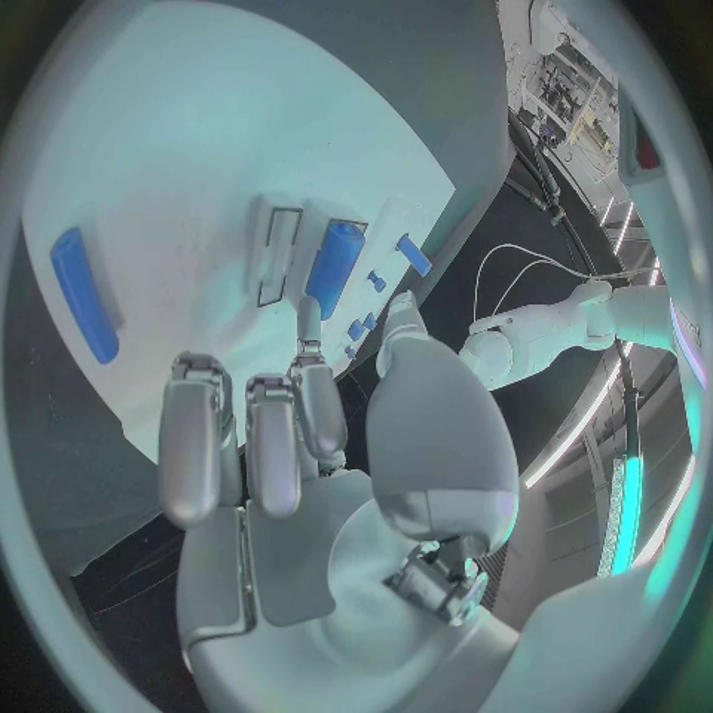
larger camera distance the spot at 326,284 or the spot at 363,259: the spot at 363,259
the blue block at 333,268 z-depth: 12.3 cm
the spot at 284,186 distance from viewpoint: 8.8 cm
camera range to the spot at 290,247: 10.7 cm
